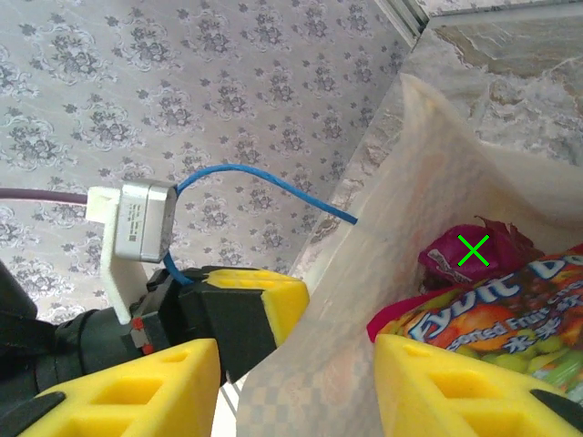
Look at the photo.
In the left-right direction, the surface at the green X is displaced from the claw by 153 millimeters right.
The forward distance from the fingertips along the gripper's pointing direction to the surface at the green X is 190 millimeters.
